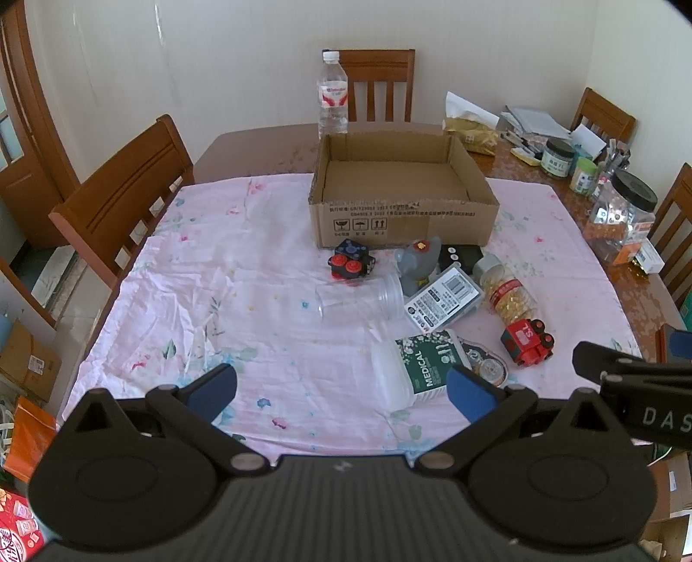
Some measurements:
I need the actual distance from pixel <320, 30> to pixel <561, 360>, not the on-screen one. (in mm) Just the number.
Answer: 1424
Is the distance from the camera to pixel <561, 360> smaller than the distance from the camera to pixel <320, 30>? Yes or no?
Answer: yes
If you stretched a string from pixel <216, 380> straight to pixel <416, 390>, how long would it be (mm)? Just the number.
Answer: 198
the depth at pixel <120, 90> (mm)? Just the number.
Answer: 1113
